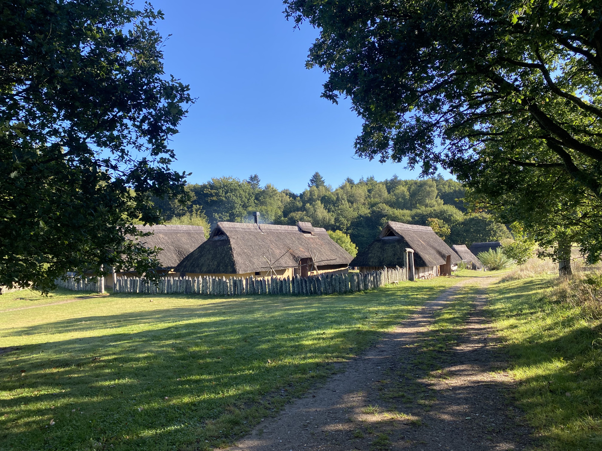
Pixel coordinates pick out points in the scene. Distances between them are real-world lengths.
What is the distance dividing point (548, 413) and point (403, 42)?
5812mm

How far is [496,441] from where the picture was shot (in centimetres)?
393

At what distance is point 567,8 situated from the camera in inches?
205

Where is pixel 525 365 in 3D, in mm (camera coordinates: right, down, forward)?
(3918, 2436, 6250)

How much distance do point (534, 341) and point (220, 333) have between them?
23.4ft

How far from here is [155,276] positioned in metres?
6.40

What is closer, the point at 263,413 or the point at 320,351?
the point at 263,413

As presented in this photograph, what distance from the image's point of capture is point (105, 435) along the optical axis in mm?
4195

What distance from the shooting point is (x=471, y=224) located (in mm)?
55625

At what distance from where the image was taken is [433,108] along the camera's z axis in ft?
23.3

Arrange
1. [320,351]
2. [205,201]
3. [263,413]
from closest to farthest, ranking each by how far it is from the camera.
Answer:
[263,413]
[320,351]
[205,201]

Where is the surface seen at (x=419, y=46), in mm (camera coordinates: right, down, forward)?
(2027, -3062, 6125)

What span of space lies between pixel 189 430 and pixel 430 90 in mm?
6817

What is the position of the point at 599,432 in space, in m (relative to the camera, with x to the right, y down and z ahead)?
(3.20, 2.22, 3.84)

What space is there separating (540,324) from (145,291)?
2232cm

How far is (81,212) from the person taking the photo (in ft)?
15.1

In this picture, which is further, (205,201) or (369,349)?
(205,201)

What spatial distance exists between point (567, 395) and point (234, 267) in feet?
67.1

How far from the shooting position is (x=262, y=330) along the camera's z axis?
952 cm

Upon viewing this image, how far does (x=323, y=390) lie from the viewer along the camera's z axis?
549 centimetres

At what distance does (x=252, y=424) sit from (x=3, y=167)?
164 inches

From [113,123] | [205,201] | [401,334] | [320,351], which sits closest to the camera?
[113,123]

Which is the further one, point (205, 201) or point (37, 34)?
point (205, 201)
